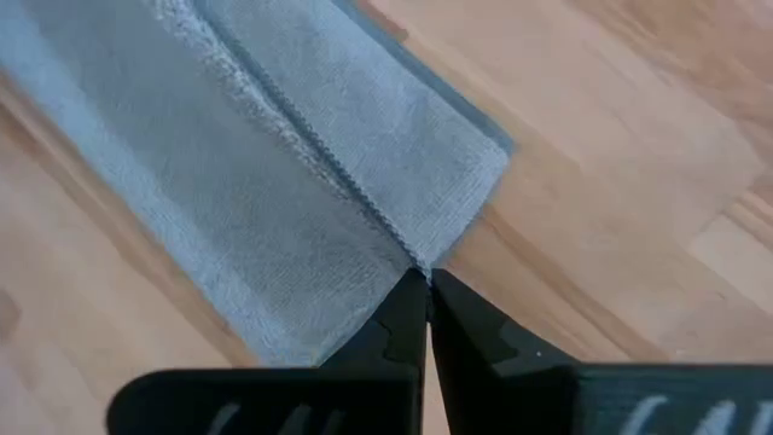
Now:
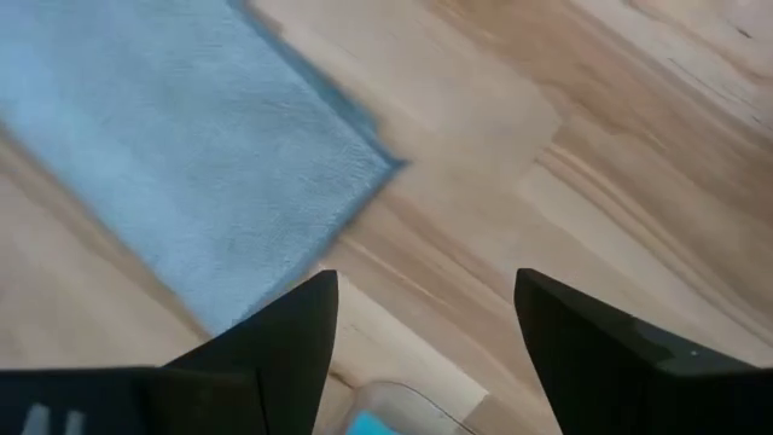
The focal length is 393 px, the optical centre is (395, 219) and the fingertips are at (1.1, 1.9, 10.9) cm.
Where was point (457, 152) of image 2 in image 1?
[609, 193]
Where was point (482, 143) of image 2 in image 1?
[648, 185]
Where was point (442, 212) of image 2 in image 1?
[579, 262]
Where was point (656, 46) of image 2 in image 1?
out of view
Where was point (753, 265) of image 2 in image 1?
out of view
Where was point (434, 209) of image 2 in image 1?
[568, 257]
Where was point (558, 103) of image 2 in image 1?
[761, 144]
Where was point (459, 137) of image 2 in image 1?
[616, 175]
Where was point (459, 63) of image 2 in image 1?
[628, 87]
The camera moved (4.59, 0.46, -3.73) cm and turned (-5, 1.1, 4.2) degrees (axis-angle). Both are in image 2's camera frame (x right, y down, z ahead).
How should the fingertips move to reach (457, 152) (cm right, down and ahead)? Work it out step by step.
Match in image 1: (609, 193)
Lens distortion: small
Without the rotation = (609, 193) rotated by (5, -1.1, -4.2) degrees = (598, 143)
Disparity in x = 598 - 457 = 141 px
Pixels from centre = 598 - 395 = 203 px
Depth = (focal length × move right - pixels from centre × move ahead) / disparity = (393 × 4.59 - 203 × (-3.73)) / 141 = (1803.87 - (-757.19)) / 141 = 2561.06 / 141 = 18.2 cm
Right of the camera = (x - centre x) × depth / focal length = (457 - 395) × 18.2 / 393 = 2.9 cm
Down from the camera = (y - centre y) × depth / focal length = (152 - 219) × 18.2 / 393 = -3.1 cm
From the fingertips = (right, down, depth) - fingertips = (2.9, -3.1, 18.2) - (1.1, 1.9, 10.9) = (1.8, -5.0, 7.3) cm
Would the fingertips close on that exact spot? no
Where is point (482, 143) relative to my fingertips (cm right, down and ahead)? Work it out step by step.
Match in image 1: (648, 185)
Lens distortion: small
Without the rotation = (648, 185) rotated by (5, -1.1, -4.2) degrees = (636, 132)
Disparity in x = 636 - 482 = 154 px
Pixels from centre = 636 - 395 = 241 px
Depth = (focal length × move right - pixels from centre × move ahead) / disparity = (393 × 4.59 - 241 × (-3.73)) / 154 = (1803.87 - (-898.93)) / 154 = 2702.8 / 154 = 17.6 cm
Right of the camera = (x - centre x) × depth / focal length = (482 - 395) × 17.6 / 393 = 3.9 cm
Down from the camera = (y - centre y) × depth / focal length = (143 - 219) × 17.6 / 393 = -3.4 cm
From the fingertips = (right, down, depth) - fingertips = (3.9, -3.4, 17.6) - (1.1, 1.9, 10.9) = (2.8, -5.3, 6.7) cm
Would the fingertips close on that exact spot? no
